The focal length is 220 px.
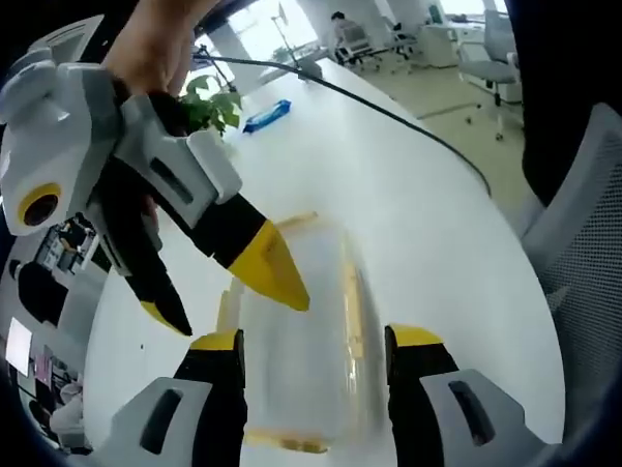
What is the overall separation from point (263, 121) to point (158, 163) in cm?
65.3

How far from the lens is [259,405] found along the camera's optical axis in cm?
16.9

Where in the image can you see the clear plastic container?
(304,338)

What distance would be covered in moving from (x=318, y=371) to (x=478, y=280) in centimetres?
17.1

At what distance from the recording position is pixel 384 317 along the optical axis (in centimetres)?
18.1

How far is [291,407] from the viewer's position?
0.159 m

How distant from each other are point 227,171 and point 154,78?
75 millimetres

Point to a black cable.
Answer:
[390,114]

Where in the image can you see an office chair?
(590, 249)

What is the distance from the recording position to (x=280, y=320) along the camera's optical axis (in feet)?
0.732

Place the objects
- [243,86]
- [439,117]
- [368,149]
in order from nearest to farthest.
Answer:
[368,149] < [439,117] < [243,86]

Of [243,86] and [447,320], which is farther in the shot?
[243,86]

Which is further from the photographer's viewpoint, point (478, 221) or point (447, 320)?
point (478, 221)

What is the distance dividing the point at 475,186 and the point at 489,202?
0.029 metres

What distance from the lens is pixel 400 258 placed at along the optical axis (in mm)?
208

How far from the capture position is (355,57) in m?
2.955

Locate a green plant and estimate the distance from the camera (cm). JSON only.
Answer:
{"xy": [218, 106], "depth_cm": 56.1}

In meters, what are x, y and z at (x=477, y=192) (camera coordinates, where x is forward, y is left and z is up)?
(0.204, -0.200, 0.048)

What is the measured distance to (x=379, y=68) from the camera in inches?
115.19

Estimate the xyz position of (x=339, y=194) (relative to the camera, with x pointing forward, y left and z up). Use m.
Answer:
(0.300, -0.040, 0.055)

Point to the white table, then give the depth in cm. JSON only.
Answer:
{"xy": [410, 207], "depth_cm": 23.7}

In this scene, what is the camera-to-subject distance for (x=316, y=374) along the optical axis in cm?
17.3
